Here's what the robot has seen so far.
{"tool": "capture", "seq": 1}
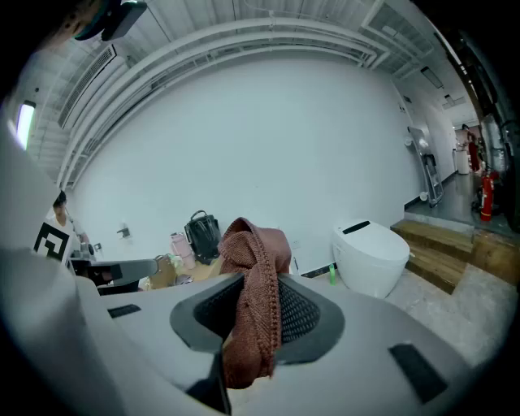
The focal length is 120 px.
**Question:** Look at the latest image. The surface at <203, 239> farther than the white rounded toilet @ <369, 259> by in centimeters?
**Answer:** 25.2cm.

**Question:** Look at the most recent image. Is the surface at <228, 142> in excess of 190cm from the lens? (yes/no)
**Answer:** No.

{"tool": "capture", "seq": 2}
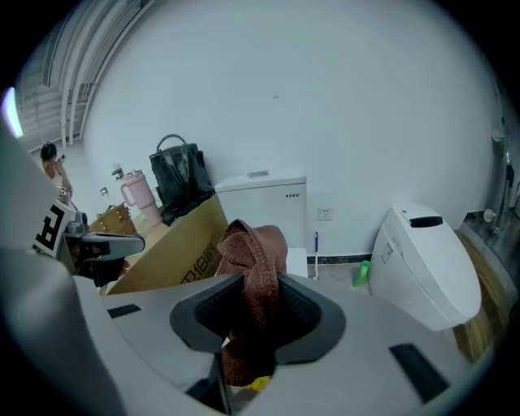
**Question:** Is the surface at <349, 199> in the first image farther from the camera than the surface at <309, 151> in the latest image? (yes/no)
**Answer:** Yes.

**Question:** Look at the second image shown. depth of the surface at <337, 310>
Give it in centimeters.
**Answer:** 4.5cm.

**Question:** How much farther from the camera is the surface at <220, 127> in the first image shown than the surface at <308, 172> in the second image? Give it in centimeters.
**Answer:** 39.5cm.

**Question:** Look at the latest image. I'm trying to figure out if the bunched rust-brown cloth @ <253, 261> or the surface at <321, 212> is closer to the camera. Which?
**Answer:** The bunched rust-brown cloth @ <253, 261>.

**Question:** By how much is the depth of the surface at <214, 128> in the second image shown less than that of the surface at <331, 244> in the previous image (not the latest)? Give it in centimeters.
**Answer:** 55.1cm.

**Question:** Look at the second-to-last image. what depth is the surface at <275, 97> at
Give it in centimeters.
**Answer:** 93.2cm.

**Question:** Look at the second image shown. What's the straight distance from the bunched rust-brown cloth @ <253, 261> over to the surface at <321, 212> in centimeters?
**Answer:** 64.2cm.

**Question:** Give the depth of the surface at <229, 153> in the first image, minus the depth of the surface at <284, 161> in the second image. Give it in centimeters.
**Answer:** 42.9cm.

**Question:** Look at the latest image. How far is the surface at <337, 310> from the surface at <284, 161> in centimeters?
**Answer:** 59.5cm.

